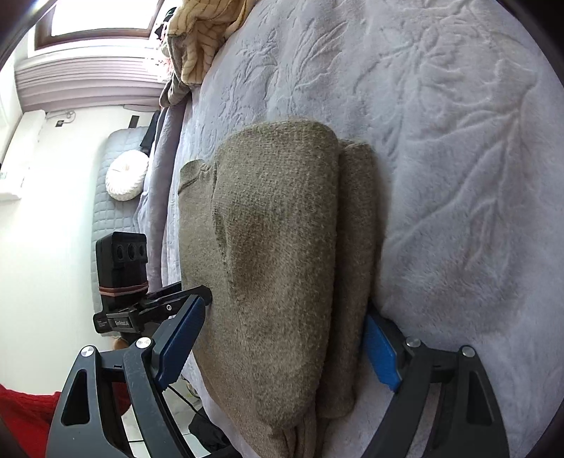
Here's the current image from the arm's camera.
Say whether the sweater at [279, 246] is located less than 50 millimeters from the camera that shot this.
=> nope
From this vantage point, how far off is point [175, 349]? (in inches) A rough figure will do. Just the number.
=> 3
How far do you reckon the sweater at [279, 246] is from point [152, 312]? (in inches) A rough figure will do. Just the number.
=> 6
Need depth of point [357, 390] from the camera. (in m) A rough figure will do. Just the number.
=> 0.09
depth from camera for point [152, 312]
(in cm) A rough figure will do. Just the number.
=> 17
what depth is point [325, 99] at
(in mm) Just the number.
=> 115
